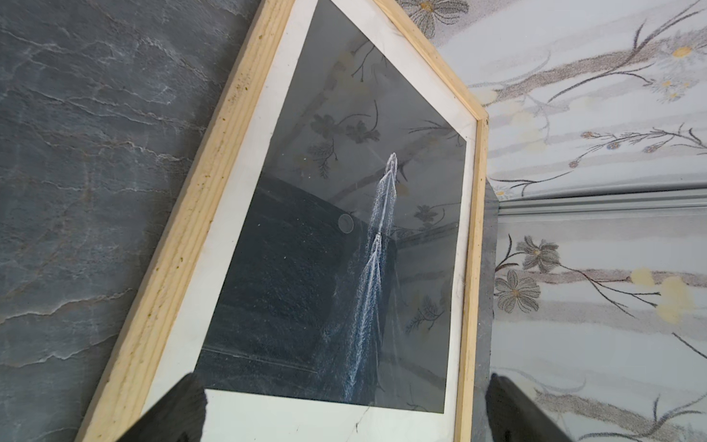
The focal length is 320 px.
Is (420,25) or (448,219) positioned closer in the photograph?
(448,219)

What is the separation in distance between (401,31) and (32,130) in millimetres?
317

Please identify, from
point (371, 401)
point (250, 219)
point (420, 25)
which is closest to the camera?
point (250, 219)

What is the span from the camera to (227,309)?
200 millimetres

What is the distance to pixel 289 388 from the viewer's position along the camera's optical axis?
227 millimetres

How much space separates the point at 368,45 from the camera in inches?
11.87

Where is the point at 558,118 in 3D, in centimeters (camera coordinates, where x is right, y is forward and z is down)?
(38.9, 61.0, -18.4)

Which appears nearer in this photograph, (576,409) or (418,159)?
(418,159)

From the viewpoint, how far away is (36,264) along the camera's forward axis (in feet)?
0.49

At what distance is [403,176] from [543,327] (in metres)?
0.64

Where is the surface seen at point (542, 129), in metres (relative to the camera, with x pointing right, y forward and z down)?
(0.376, 0.640, -0.172)

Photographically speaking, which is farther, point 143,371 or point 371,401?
point 371,401

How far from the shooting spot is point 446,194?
0.39m

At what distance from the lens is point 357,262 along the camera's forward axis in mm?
282

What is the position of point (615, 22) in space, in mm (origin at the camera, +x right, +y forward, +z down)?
(364, 439, -258)

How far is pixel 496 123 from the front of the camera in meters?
0.65

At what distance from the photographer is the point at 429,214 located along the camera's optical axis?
0.36 meters

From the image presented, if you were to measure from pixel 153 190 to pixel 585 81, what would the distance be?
2.103 ft

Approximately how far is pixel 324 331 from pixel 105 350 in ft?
0.45

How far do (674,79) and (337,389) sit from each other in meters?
0.65

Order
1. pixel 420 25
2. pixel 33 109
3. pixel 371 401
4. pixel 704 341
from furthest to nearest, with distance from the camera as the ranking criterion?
pixel 704 341
pixel 420 25
pixel 371 401
pixel 33 109

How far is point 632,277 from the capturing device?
706 millimetres

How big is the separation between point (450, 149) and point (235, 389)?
334 mm
